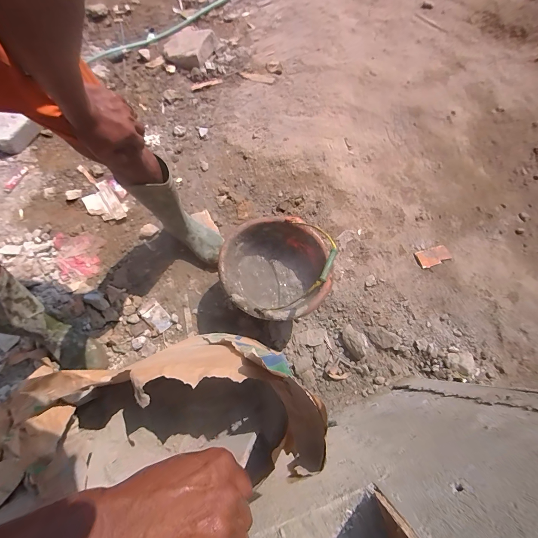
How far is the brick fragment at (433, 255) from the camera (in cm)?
92.9
